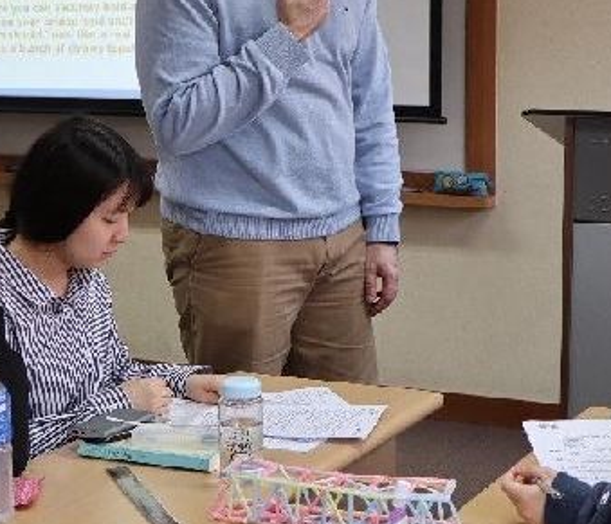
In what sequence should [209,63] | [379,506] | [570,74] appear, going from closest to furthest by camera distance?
[379,506]
[209,63]
[570,74]

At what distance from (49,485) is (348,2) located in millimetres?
1185

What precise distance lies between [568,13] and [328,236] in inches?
73.4

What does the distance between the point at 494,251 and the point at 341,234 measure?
1.82 meters

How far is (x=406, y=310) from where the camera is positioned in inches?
178

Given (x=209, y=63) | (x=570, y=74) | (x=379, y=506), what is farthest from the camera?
(x=570, y=74)

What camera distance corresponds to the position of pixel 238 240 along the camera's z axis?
98.2 inches

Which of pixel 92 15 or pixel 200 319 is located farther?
pixel 92 15

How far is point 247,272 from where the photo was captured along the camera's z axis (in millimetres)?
2493

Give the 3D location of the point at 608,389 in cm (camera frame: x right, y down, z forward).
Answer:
(64, 27, 287)

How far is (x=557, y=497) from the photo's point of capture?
1.65 metres

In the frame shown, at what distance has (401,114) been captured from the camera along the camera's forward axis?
14.1ft

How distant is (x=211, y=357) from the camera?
2.59 m

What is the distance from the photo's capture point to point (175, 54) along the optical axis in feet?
7.77

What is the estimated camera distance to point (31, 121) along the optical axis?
492 cm

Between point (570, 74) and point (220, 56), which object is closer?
point (220, 56)

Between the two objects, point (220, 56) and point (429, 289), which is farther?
point (429, 289)

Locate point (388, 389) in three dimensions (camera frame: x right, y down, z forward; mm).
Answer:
(142, 219, 2325)

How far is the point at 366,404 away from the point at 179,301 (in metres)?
0.56

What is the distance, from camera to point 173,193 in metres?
2.55

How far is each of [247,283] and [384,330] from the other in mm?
2106

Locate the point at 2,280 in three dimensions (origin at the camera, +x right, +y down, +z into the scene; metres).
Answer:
(-0.48, 0.03, 2.16)

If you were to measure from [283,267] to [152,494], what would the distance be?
2.55ft
